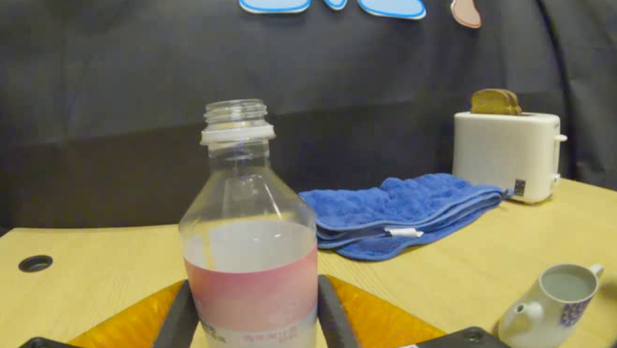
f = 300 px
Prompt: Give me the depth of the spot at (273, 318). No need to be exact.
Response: 11 centimeters.

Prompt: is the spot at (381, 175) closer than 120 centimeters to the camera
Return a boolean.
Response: True

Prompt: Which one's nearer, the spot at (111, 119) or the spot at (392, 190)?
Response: The spot at (111, 119).

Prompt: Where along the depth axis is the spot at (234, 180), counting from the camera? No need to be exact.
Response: 11 centimeters.

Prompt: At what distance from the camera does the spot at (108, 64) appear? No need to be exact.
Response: 34 centimeters.

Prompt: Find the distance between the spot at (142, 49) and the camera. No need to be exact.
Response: 36 centimeters.

